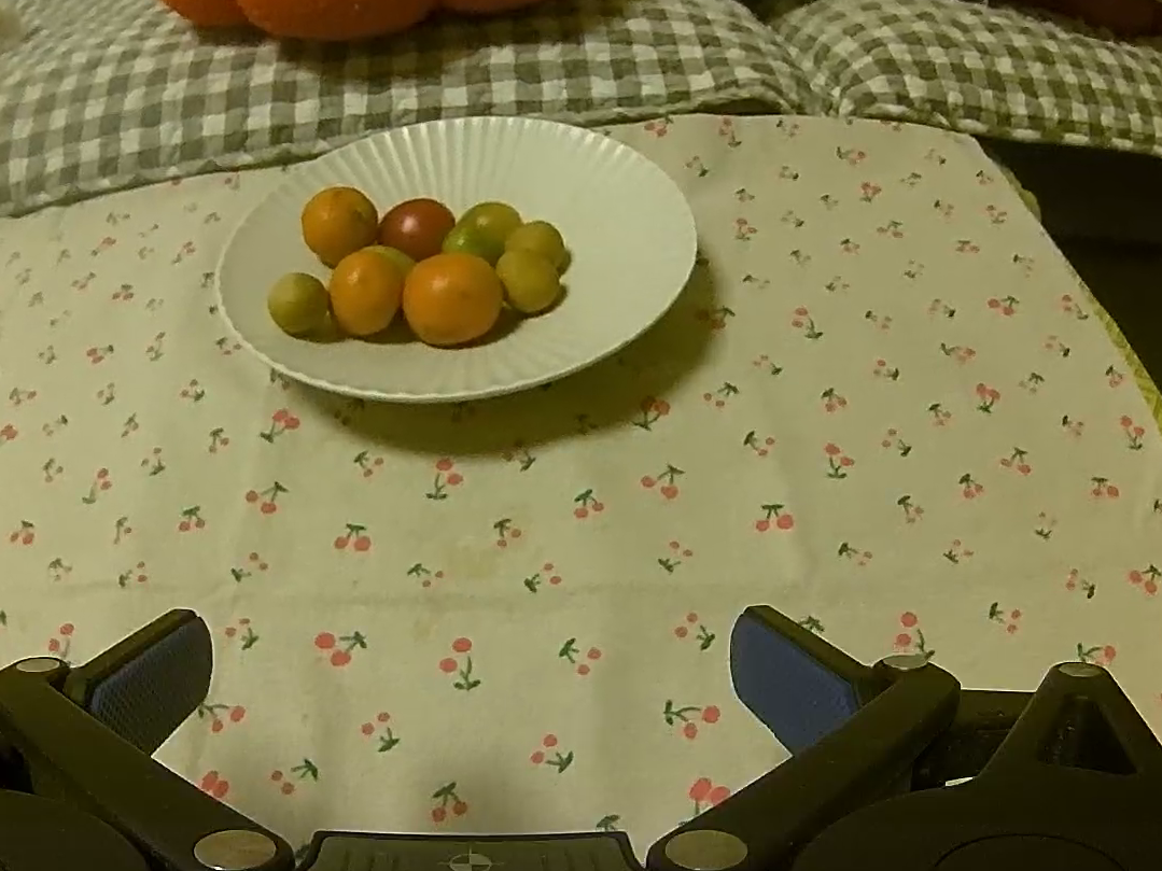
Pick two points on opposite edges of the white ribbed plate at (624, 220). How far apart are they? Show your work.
True span ≈ 21.0 cm
Opposite edges: (217, 281), (695, 239)
Span in pixels = √((695 − 217)² + (281 − 239)²) = 480 px
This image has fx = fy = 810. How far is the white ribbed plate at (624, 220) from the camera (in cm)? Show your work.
Distance from the camera = focal length × true span / span in pixels = 810 × 21.0 / 480 = 35.4 cm
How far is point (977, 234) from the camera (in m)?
0.364
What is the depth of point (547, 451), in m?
0.307
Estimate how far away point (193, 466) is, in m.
0.320
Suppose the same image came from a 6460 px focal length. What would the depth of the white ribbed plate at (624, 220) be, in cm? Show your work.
Distance from the camera = focal length × true span / span in pixels = 6460 × 21.0 / 480 = 282.6 cm
